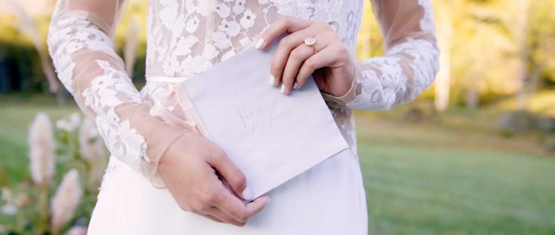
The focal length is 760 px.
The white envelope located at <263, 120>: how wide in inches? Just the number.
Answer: 6.9
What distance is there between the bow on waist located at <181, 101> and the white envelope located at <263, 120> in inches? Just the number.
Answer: 3.9
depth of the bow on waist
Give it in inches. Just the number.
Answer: 35.1
